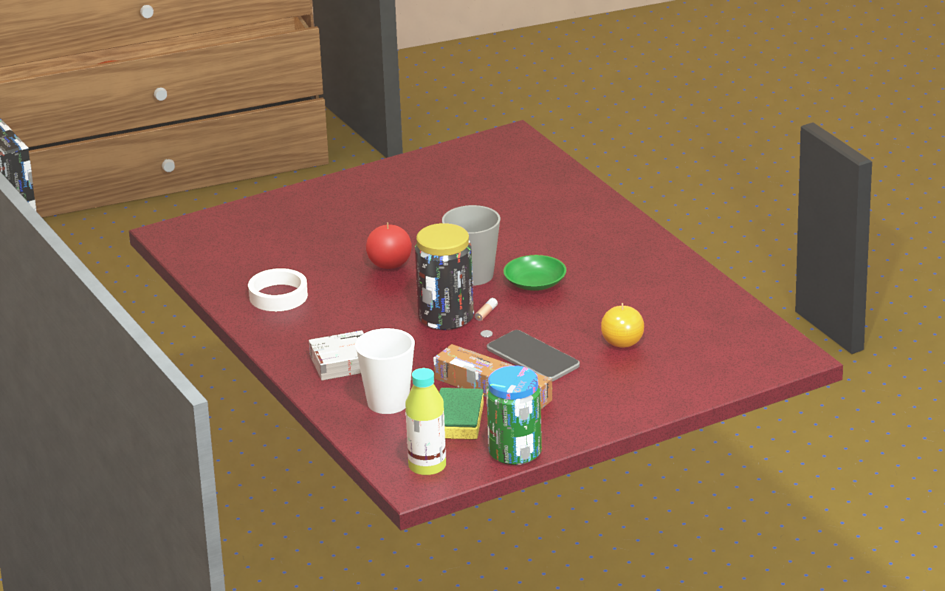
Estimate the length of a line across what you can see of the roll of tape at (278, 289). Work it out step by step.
Physical size ≈ 9.1 cm
Edge pixels: (249, 289), (306, 289)
Size in the image = 306 - 249 = 57 px
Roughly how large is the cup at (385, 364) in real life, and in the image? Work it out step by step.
Physical size ≈ 12.5 cm
Edge pixels: (385, 329), (385, 413)
Size in the image = 413 - 329 = 84 px
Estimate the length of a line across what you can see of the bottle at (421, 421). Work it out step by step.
Physical size ≈ 5.3 cm
Edge pixels: (406, 422), (443, 420)
Size in the image = √((443 - 406)² + (422 - 420)²) = 37 px
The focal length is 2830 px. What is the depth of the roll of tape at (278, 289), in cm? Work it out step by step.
Distance = focal length × physical size / size in the image = 2830 × 9.1 / 57 = 451.8 cm
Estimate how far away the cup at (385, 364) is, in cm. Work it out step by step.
Distance = focal length × physical size / size in the image = 2830 × 12.5 / 84 = 421.1 cm
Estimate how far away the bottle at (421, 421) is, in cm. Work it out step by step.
Distance = focal length × physical size / size in the image = 2830 × 5.3 / 37 = 405.4 cm
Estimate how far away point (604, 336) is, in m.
4.303
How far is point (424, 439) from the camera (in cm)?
400.2
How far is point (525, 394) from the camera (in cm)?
398.8
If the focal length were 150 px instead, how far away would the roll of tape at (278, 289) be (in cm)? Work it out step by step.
Distance = focal length × physical size / size in the image = 150 × 9.1 / 57 = 23.9 cm
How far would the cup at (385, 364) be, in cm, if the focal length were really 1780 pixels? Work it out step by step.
Distance = focal length × physical size / size in the image = 1780 × 12.5 / 84 = 264.9 cm
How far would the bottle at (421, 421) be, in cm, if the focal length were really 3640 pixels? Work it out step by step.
Distance = focal length × physical size / size in the image = 3640 × 5.3 / 37 = 521.4 cm
